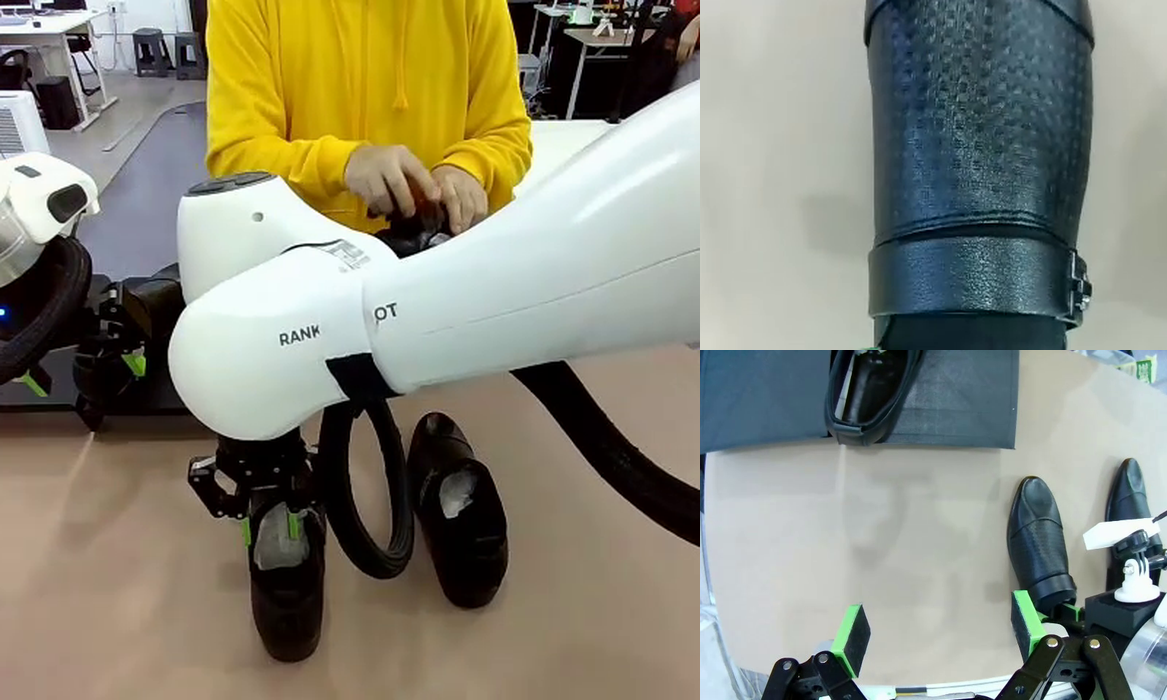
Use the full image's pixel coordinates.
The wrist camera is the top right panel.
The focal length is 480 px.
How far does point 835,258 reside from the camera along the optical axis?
234 mm

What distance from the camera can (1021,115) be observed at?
0.454ft

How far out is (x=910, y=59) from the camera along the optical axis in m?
0.144

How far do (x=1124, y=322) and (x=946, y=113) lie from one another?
0.184 meters

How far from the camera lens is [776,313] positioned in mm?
247

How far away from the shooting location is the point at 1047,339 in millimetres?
130

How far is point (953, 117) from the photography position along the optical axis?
0.138 metres

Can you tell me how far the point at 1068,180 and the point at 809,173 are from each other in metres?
0.121

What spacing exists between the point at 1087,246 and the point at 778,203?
5.98 inches

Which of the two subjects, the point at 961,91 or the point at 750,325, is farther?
the point at 750,325

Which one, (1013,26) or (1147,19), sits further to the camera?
(1147,19)

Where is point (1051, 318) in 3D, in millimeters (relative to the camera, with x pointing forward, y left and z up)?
(132, -34, -41)

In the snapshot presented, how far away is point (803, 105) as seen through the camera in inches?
8.05

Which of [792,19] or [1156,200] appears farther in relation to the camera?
[1156,200]

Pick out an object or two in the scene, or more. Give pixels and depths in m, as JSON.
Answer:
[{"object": "glossy black shoe", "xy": [974, 109], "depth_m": 0.137}]

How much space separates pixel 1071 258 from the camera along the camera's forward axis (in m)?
0.143

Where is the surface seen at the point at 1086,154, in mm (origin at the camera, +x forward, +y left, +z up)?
(154, -50, 8)
